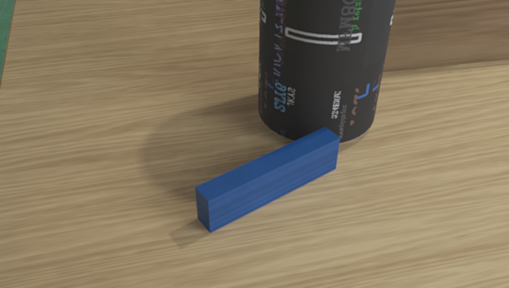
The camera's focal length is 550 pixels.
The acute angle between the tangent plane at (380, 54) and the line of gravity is 0°.
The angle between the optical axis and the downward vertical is 51°.
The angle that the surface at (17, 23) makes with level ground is 0°.
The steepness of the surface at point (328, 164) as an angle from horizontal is 90°.
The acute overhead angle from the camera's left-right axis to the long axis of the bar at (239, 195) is 36°.
